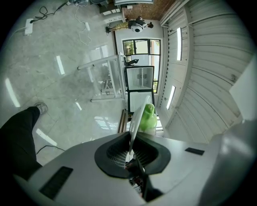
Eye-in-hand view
What depth does the camera see the green stem @ (148,116) at? No need to be exact.
0.1 m
From the camera, how far is the spot at (184,113)? No need to be exact.
1.9 m
Which of these is closer to the viewer: the spot at (180,112) or the spot at (160,125)?
the spot at (180,112)
depth of the spot at (143,51)
No need to be exact.
2.7 m
Quick check: how far is the spot at (160,125) from the spot at (180,112)? No need to be exact.
1.8 m
For my depth test, please say which of the spot at (83,93) and the spot at (173,93) is the farther object.
the spot at (173,93)
